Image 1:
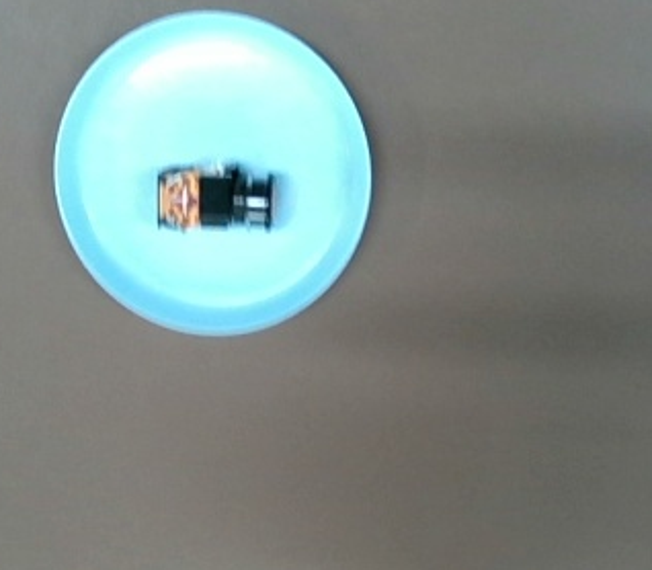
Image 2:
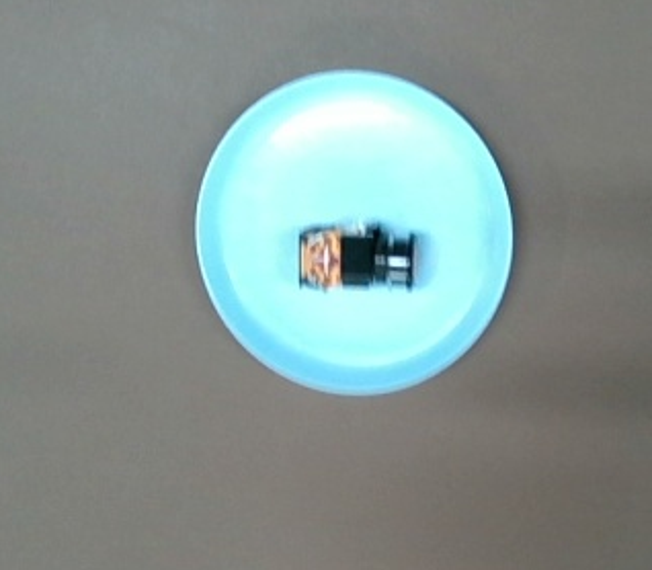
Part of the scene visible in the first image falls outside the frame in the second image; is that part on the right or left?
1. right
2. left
1
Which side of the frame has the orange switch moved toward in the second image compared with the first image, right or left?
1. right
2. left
1
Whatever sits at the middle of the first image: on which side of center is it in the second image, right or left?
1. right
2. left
1
